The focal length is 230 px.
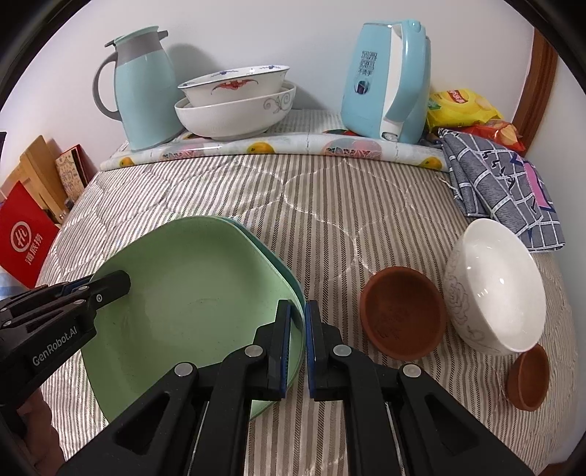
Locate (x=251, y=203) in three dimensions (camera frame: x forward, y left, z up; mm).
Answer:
(241, 51, 51)

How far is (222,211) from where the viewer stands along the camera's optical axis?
0.233 m

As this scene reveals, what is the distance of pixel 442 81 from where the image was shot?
30.6 cm

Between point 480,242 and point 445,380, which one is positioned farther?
point 480,242

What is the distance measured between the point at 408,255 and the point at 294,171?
0.554ft

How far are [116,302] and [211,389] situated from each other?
0.426 ft

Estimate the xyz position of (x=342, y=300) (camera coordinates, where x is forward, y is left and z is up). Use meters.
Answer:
(0.180, -0.037, -0.042)

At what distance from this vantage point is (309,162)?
0.284 meters

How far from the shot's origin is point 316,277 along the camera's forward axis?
191 mm

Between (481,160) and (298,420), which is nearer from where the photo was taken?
(298,420)

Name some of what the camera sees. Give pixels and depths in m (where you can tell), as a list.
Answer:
- green plate (190, 293): 0.151 m
- teal plate (284, 269)

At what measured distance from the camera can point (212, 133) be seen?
0.273 m

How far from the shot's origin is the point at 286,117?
371 mm

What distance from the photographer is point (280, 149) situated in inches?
11.12

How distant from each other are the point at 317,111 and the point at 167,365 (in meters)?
0.472

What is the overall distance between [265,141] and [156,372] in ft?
0.950

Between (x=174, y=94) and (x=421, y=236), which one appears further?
(x=174, y=94)

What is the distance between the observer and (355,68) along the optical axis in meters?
0.253
